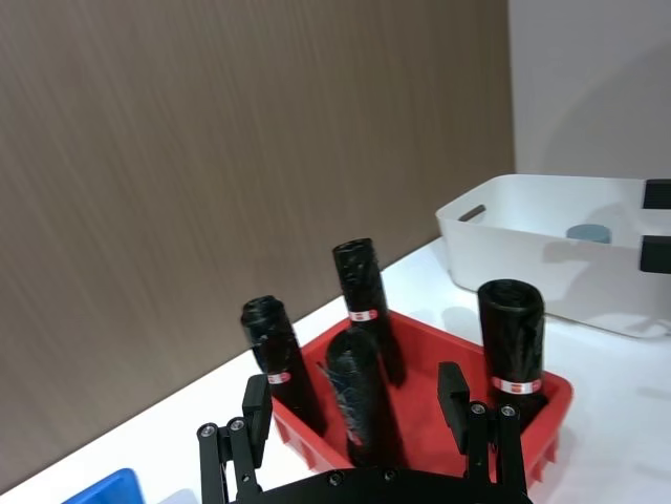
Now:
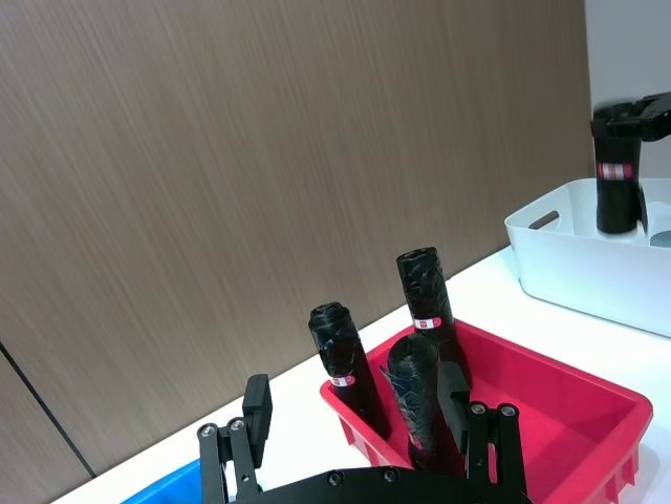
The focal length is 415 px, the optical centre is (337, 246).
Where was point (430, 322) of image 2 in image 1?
[366, 315]
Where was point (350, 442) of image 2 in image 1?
[285, 441]
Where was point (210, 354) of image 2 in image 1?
[129, 355]
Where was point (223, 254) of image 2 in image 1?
[144, 245]
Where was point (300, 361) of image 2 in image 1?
[230, 358]
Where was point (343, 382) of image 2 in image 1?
[277, 379]
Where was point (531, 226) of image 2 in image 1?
[460, 218]
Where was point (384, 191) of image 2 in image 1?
[318, 181]
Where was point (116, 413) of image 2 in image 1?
[14, 427]
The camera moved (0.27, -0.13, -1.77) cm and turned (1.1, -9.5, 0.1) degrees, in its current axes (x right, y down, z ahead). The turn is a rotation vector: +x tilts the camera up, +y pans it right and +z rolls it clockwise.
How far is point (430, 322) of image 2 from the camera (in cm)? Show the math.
In image 1: (366, 315)
Lens distortion: small
Corrected for the turn = (366, 315) rotated by (-1.1, 9.5, -0.1) degrees = (437, 325)
Disparity in x = 437 - 430 = 7 px, too small to triangulate
Depth by eye ~ 44.1 cm
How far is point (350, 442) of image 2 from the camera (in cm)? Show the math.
In image 1: (285, 441)
Lens distortion: small
Corrected for the turn = (285, 441) rotated by (-1.1, 9.5, -0.1) degrees = (354, 449)
Disparity in y = 449 - 442 = 7 px, too small to triangulate
Depth by eye ~ 44.2 cm
